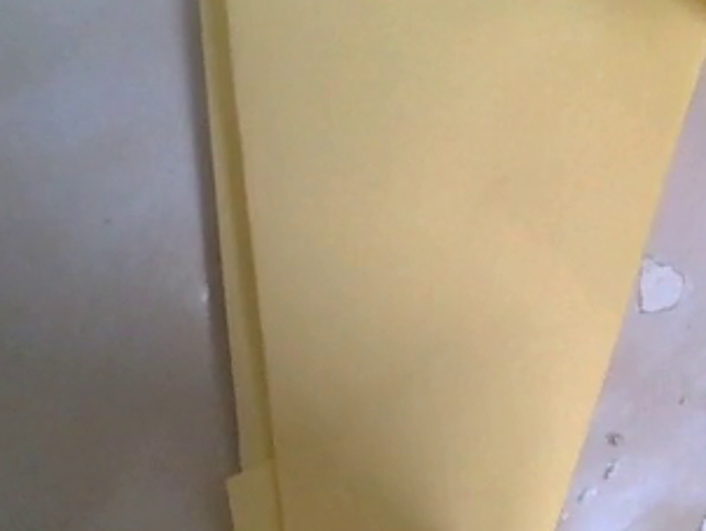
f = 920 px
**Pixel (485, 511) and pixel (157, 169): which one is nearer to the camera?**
Pixel (157, 169).

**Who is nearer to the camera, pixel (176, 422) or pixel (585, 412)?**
Pixel (176, 422).

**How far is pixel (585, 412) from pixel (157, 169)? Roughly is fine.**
53 mm.

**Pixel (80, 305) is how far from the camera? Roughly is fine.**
67 mm.

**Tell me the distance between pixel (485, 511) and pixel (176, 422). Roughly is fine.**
35 mm.

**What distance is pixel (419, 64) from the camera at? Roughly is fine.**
73 mm.

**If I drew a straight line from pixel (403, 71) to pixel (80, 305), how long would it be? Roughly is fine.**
30 mm.

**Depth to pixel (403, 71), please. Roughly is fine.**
73 mm.

